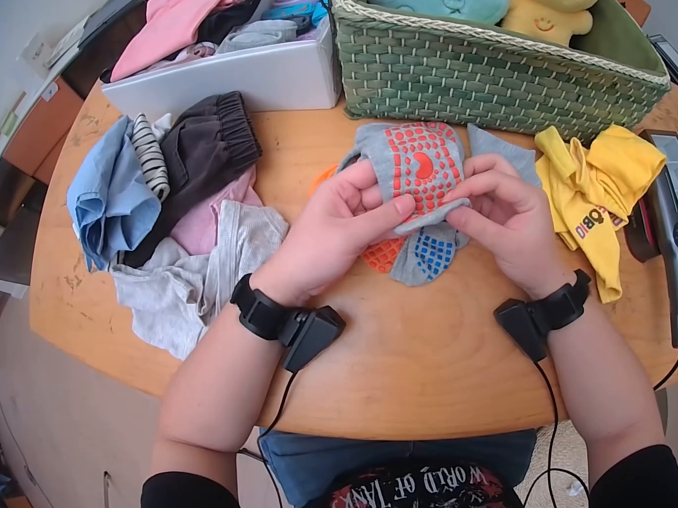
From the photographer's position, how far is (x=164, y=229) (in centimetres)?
31.8

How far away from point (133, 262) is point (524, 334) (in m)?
0.43

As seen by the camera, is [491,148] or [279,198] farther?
[279,198]

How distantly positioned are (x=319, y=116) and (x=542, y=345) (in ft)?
1.22

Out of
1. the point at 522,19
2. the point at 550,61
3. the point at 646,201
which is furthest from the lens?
the point at 522,19

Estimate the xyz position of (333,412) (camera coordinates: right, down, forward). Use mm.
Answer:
(-11, 169, 296)

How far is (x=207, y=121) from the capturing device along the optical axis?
12.14 inches

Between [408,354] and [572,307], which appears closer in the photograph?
[572,307]

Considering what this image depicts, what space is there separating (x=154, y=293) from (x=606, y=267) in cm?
48.9

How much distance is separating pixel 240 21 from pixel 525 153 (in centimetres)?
37.0

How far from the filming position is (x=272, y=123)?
14.74 inches

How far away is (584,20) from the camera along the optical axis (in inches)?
9.69

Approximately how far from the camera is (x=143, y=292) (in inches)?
11.30

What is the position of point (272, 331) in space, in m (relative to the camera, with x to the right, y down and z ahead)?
(-0.059, 0.068, 0.259)

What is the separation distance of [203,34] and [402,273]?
355mm

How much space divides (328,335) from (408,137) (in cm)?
18.3

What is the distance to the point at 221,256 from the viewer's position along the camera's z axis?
11.67 inches

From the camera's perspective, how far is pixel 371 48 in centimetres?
23.8

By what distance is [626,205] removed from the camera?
237 mm

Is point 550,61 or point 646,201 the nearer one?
point 550,61

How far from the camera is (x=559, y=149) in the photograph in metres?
0.25

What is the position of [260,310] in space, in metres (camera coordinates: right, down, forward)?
(-0.066, 0.047, 0.250)

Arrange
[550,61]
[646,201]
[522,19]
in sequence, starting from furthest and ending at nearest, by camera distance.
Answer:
[522,19], [646,201], [550,61]
